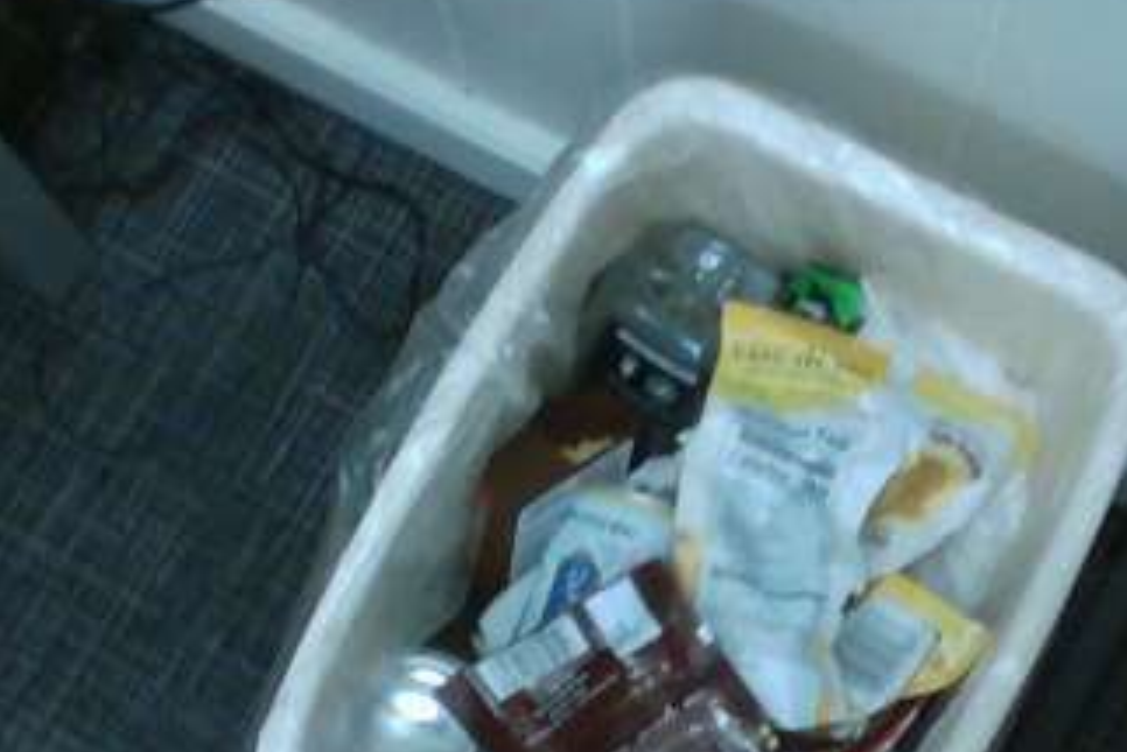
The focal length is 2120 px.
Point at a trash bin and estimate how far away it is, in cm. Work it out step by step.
Position in the image: (785, 183)
Edges: (406, 427), (1001, 724)
Apparent span = √((1001 - 406)² + (724 - 427)²) = 665 px
True span ≈ 22.5 cm
Distance from the camera = focal length · true span / apparent span = 2120 · 22.5 / 665 = 71.7 cm
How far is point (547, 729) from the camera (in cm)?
76.1
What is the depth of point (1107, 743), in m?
1.06
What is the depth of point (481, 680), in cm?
75.8
